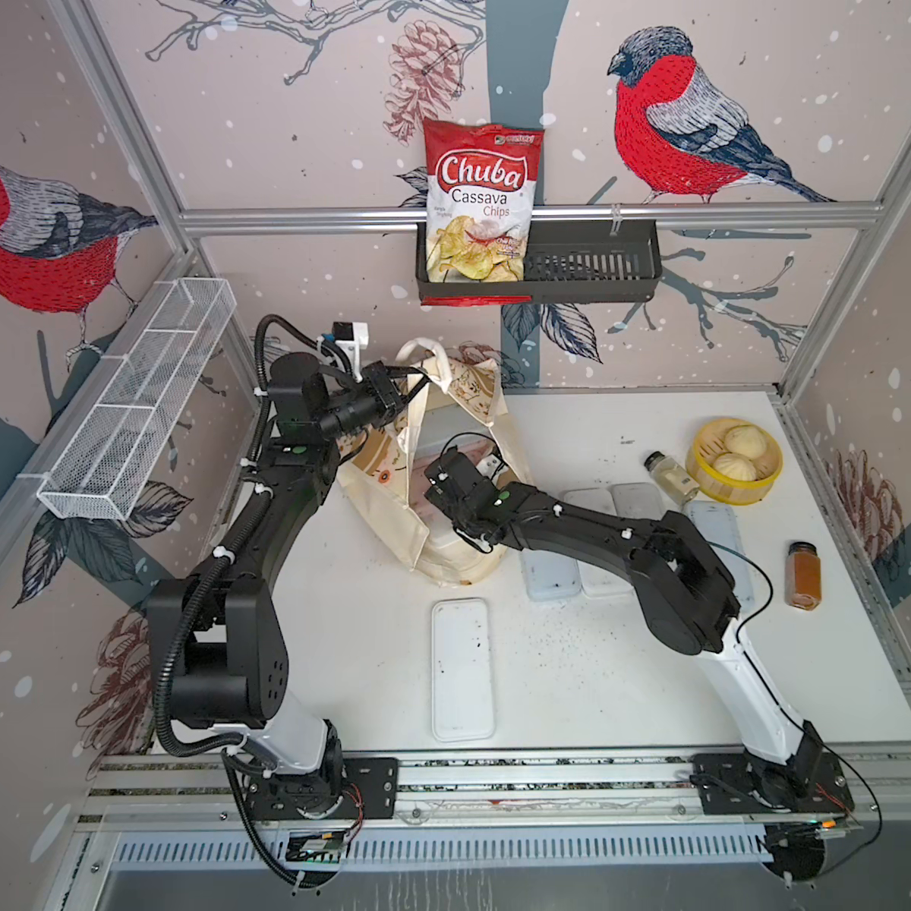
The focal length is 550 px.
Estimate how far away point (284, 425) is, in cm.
66.0
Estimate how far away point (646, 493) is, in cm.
103.7
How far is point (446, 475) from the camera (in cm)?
74.5
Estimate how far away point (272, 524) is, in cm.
53.8
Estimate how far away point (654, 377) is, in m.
1.264
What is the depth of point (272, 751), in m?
0.560
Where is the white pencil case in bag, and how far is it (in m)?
(460, 627), 0.868 m
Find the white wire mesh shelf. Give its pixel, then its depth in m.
(174, 350), 0.871 m
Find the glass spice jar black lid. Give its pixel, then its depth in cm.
(669, 476), 104.1 cm
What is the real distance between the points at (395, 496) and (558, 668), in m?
0.366
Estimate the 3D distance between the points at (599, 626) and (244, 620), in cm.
60.0
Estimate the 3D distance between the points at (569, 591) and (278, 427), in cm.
52.7
